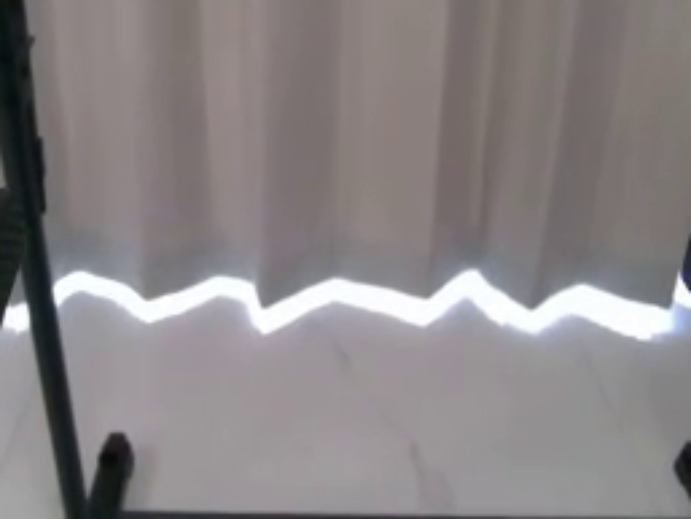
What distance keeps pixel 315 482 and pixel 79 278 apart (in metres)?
0.571

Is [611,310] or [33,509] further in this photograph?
[611,310]

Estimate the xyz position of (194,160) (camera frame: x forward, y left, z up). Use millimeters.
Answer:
(1331, 231, 152)

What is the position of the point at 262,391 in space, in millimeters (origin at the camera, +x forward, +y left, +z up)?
(1214, 116, -182)

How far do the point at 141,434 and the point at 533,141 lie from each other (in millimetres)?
692

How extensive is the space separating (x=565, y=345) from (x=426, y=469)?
1.159 feet

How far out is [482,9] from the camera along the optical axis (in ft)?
3.959

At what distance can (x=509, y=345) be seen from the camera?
133.8 centimetres

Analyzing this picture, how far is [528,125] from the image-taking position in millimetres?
1289

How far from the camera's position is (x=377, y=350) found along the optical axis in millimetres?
1304

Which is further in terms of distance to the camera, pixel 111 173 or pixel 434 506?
pixel 111 173

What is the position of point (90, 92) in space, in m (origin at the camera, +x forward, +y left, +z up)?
(1.282, 0.381, 0.249)

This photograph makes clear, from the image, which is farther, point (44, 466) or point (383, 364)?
point (383, 364)

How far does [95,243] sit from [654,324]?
0.899 meters

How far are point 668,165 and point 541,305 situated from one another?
0.285m

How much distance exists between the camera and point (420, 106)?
1.260m

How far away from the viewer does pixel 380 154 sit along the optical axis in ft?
4.294

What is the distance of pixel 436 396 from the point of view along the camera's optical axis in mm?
1233

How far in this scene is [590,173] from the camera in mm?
1332

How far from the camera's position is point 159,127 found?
4.227ft

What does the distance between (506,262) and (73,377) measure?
681 millimetres
